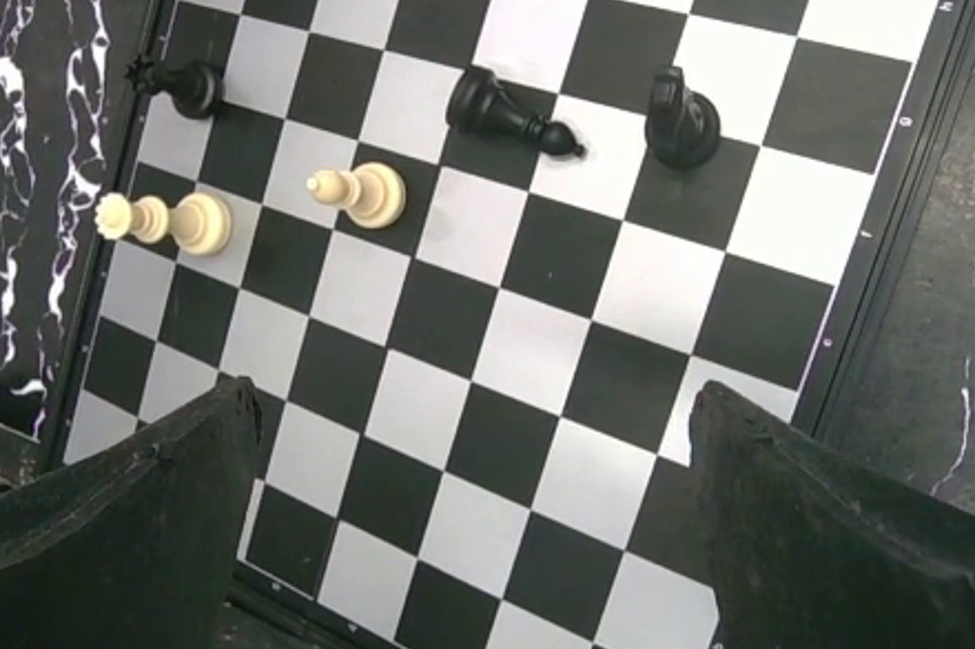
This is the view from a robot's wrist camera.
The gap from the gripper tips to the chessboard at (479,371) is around seven inches.
